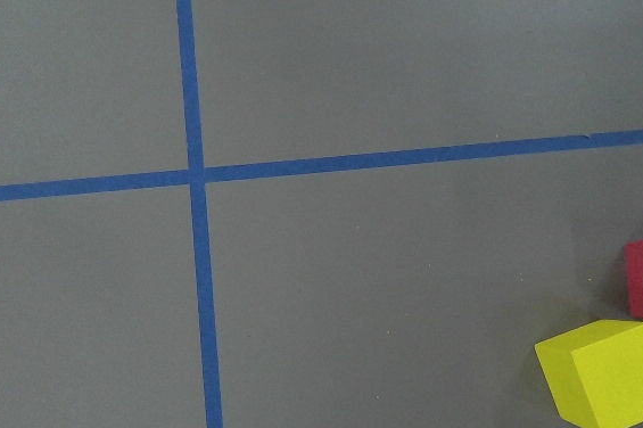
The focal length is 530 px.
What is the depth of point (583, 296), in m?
0.35
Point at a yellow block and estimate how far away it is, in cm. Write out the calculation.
Pixel: (607, 372)
Opposite edges: (588, 324), (627, 426)
Size in pixels = sqrt((627 - 588)^2 + (426 - 324)^2) = 109 px
Physical size ≈ 6.4 cm
Distance from the camera = focal length * physical size / size in pixels = 530 * 6.4 / 109 = 31.1 cm
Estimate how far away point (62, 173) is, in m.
0.34
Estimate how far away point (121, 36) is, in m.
0.36
